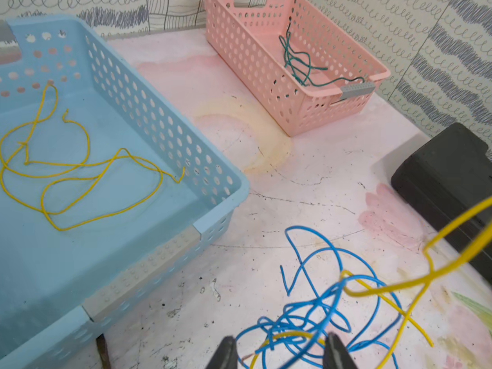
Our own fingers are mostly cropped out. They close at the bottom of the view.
<question>image from the wrist: is it up or down to get on the pink basket at [244, 31]</question>
<answer>Up</answer>
<question>Could you estimate how far the blue basket at [17, 289] is from the fingertips of the gripper?</question>
<answer>Around 244 mm</answer>
<question>lateral offset of the pink basket at [244, 31] from the end effector's fingertips.</question>
<answer>Left 53 mm</answer>
<question>Looking at this photo, what's the depth of the pink basket at [244, 31]?</question>
<answer>Around 399 mm</answer>
